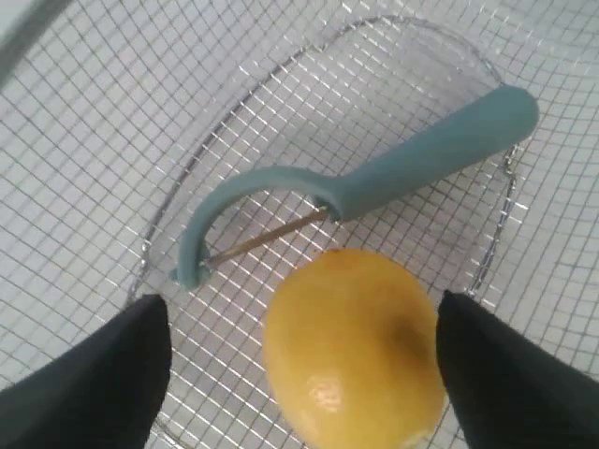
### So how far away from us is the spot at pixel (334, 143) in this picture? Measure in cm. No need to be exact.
Along the camera's viewing axis, the spot at pixel (334, 143) is 19 centimetres out.

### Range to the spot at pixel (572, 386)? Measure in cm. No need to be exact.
The distance between the lens and the spot at pixel (572, 386) is 8 centimetres.

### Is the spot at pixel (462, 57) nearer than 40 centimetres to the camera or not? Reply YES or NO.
YES.

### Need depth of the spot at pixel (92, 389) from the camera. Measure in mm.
From the lens, the spot at pixel (92, 389) is about 78 millimetres away.

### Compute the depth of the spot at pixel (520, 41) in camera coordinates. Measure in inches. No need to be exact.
From the lens, the spot at pixel (520, 41) is about 8 inches away.

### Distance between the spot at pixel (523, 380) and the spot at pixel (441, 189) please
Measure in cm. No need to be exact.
distance from the spot at pixel (523, 380) to the spot at pixel (441, 189) is roughly 12 centimetres

